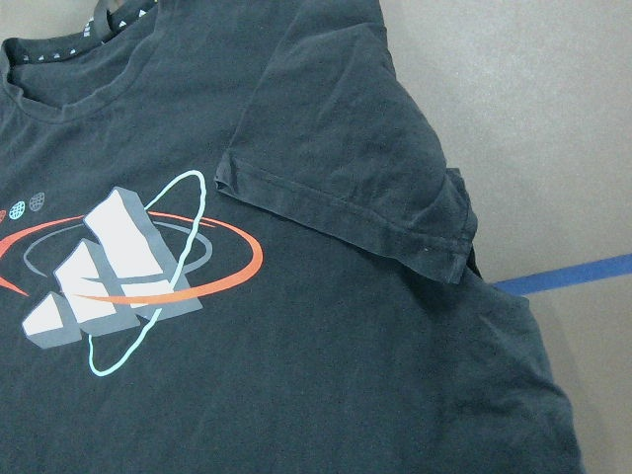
Of the spot at pixel [381, 361] and the spot at pixel [97, 453], the camera is farther from the spot at pixel [97, 453].
In this image, the depth of the spot at pixel [305, 141] is roughly 30.4 cm.
The z-distance from the camera to the spot at pixel [237, 239] is 31.5 cm.
Between the spot at pixel [512, 218] and the spot at pixel [164, 31], the more distant from the lens is the spot at pixel [164, 31].
Along the camera's viewing axis, the spot at pixel [613, 107] is 25.8 cm out.
